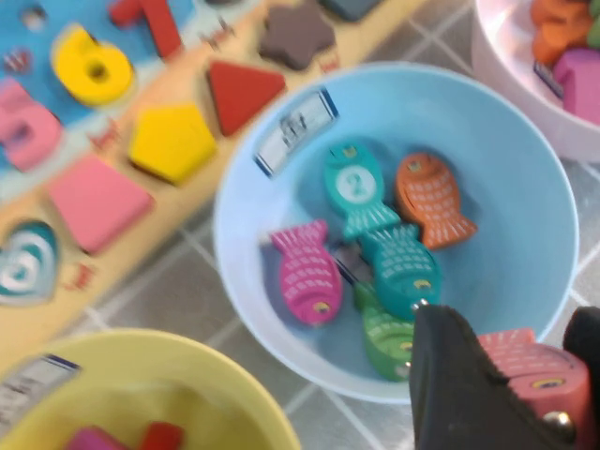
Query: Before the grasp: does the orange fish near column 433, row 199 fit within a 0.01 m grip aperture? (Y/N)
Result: N
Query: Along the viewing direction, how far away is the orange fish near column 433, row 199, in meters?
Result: 0.228
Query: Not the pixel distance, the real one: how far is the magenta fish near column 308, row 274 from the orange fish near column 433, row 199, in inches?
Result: 2.3
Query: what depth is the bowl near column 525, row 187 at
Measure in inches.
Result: 8.4
